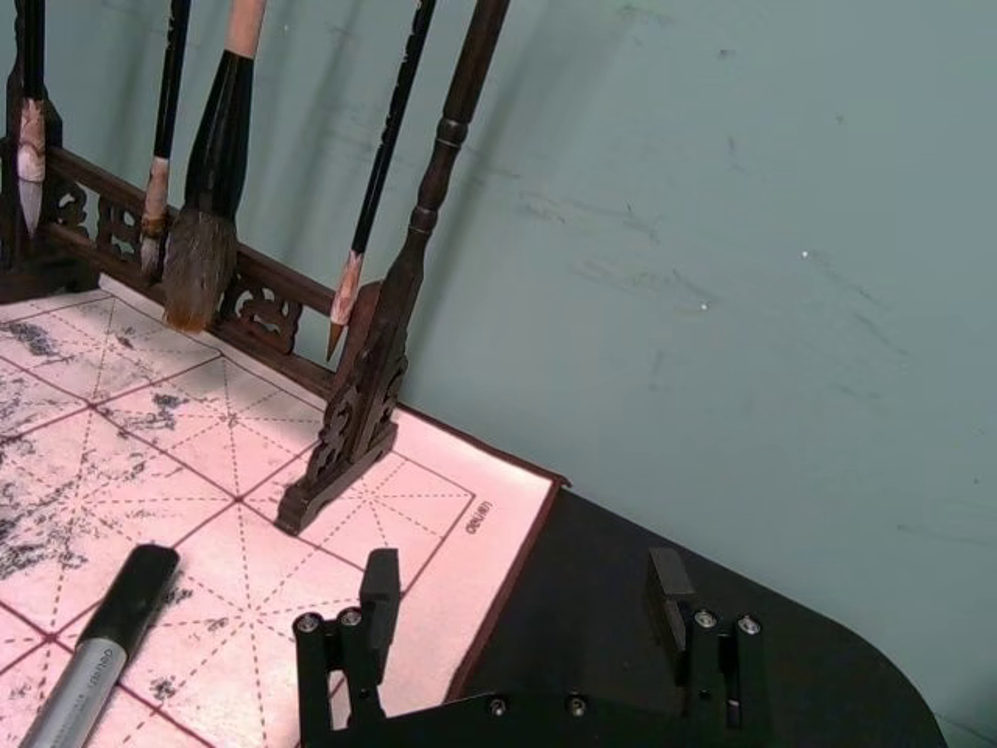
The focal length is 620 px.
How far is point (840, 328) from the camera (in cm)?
35.7
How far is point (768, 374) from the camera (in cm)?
37.7
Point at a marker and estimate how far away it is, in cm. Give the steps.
Location: (112, 635)
Edges: (80, 639), (125, 664)
Apparent size = √((125 − 80)² + (664 − 639)²) = 51 px
Real size ≈ 1.8 cm
Distance from the camera = focal length × real size ÷ apparent size = 620 × 1.8 ÷ 51 = 21.9 cm
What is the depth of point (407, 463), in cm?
38.6
